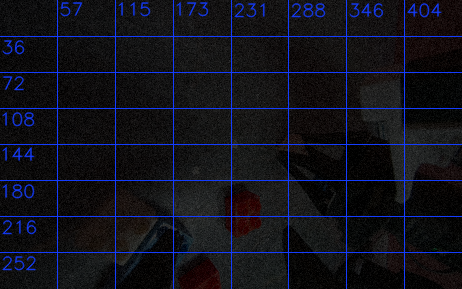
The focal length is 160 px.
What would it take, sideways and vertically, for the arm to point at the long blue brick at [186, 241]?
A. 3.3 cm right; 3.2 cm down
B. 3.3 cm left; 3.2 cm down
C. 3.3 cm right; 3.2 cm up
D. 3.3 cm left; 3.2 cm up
B

